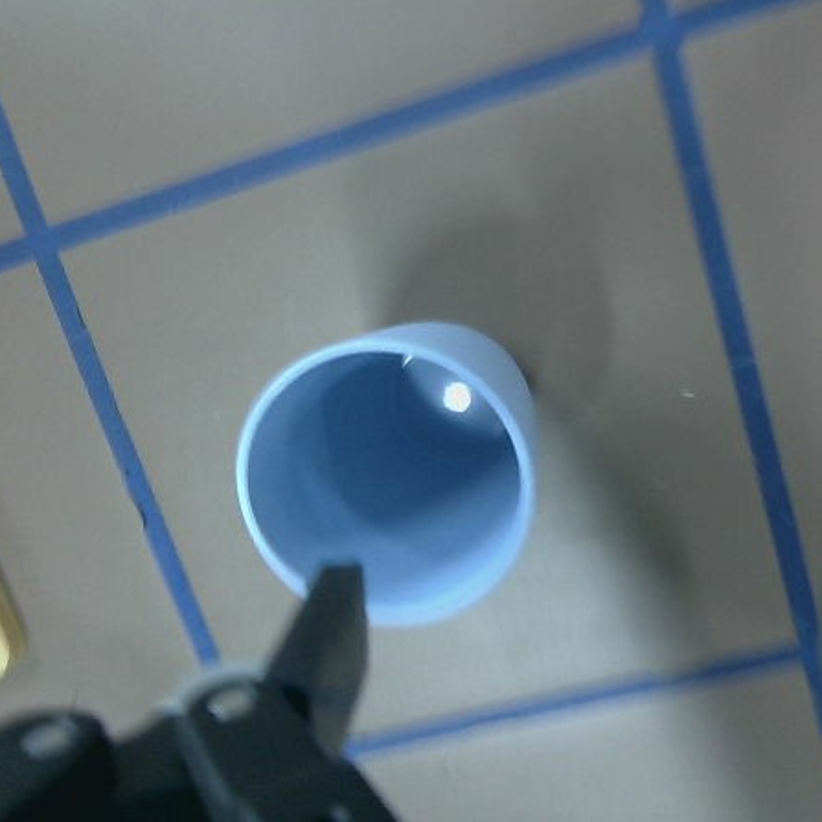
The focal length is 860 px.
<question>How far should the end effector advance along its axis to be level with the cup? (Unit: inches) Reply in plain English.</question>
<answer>Depth-wise, along the approach, the cup lies in front of the fingers by 5.9 in.</answer>
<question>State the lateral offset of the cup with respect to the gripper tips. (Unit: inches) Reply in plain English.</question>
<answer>The off-center distance of the cup from the gripper centerline is 2.6 in to the left.</answer>
